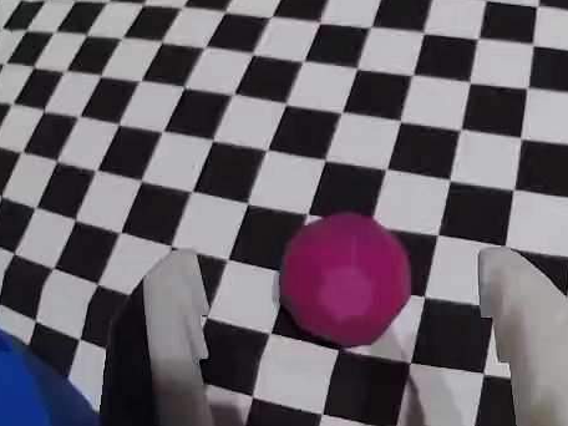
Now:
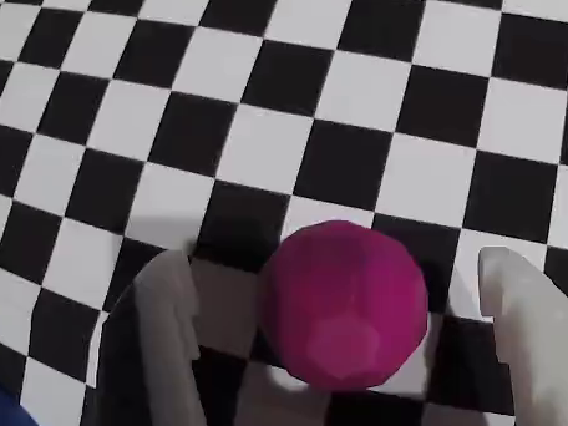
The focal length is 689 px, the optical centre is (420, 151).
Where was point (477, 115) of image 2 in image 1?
[451, 156]
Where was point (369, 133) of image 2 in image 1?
[367, 171]
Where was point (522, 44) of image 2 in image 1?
[486, 105]
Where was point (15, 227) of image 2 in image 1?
[77, 240]
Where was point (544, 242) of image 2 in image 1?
[504, 244]
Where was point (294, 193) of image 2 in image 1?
[310, 213]
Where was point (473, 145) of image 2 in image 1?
[448, 177]
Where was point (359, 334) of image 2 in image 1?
[357, 282]
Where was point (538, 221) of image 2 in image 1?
[498, 230]
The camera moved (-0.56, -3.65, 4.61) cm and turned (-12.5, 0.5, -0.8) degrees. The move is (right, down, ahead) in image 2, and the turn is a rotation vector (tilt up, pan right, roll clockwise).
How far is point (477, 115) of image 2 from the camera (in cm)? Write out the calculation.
Same point in image 1: (451, 156)
Lens distortion: small
Corrected for the turn = (451, 156) rotated by (12.5, -0.5, 0.8) degrees = (447, 4)
Shift in y = 4 - 115 = -111 px
Pixels from centre = 4 - 151 = -147 px
Depth = (focal length * move down - pixels from centre * move ahead) / shift = (689 * (-3.65) - (-147) * 4.61) / (-111) = (-2514.85 - (-677.67)) / (-111) = -1837.18 / (-111) = 16.6 cm
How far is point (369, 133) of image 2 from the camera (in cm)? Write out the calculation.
Same point in image 1: (367, 171)
Lens distortion: small
Corrected for the turn = (367, 171) rotated by (12.5, -0.5, 0.8) degrees = (361, 18)
Shift in y = 18 - 133 = -115 px
Pixels from centre = 18 - 151 = -133 px
Depth = (focal length * move down - pixels from centre * move ahead) / shift = (689 * (-3.65) - (-133) * 4.61) / (-115) = (-2514.85 - (-613.13)) / (-115) = -1901.72 / (-115) = 16.5 cm
